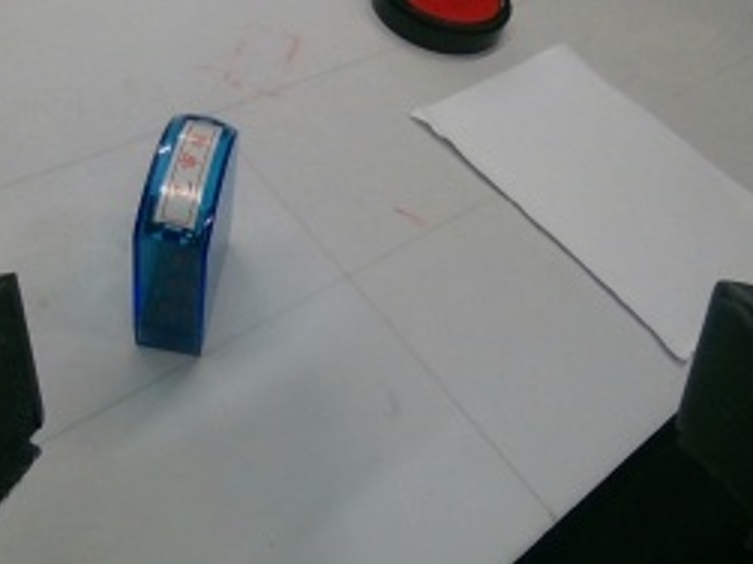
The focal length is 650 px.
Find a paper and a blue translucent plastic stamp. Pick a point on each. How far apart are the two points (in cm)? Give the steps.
Paper: at (667, 229), depth ≈ 27.7 cm
Blue translucent plastic stamp: at (184, 211), depth ≈ 16.3 cm
Gap across the image ≈ 18.5 cm
Depth gap = 27.7 − 16.3 = 11.4 cm
Straight-line distance = √(gap across the image² + depth gap²) = √(18.5² + 11.4²) = 21.7 cm
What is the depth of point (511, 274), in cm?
24.8
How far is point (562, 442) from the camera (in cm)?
21.7
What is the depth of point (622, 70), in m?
0.33
